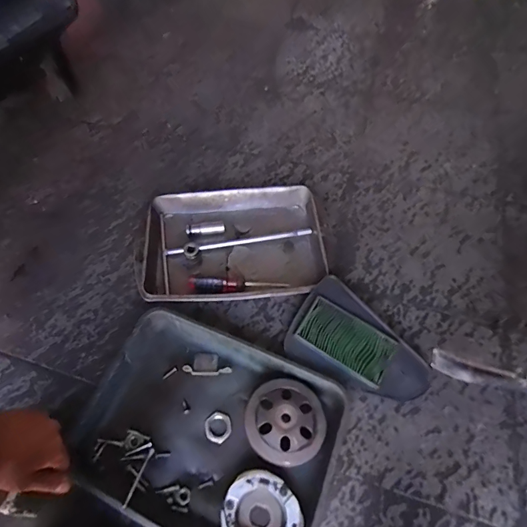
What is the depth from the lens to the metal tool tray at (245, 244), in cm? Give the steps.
Edges: (137, 267), (326, 254)
Physical size across the view ≈ 37.6 cm
Size in the image = √((326 − 137)² + (267 − 254)²) = 189 px
Focal length ≈ 390 px
Distance = focal length × physical size ÷ size in the image = 390 × 37.6 ÷ 189 = 77.6 cm
